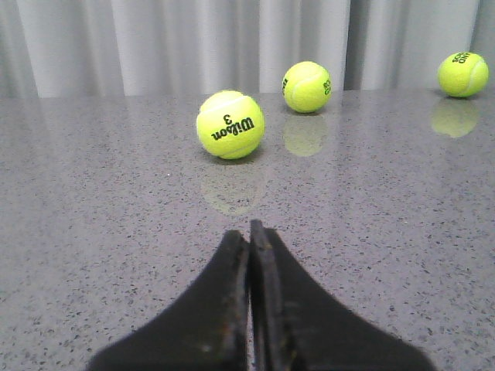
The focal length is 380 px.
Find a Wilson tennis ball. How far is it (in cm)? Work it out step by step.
Position in the image: (306, 84)
Opposite edges: (306, 61), (306, 112)
Size in the image = 112 − 61 = 51 px
True size ≈ 6.9 cm
Depth = focal length × true size / size in the image = 380 × 6.9 / 51 = 51.4 cm
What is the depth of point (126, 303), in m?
0.214
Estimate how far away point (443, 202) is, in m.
0.302
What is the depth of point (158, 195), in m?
0.330
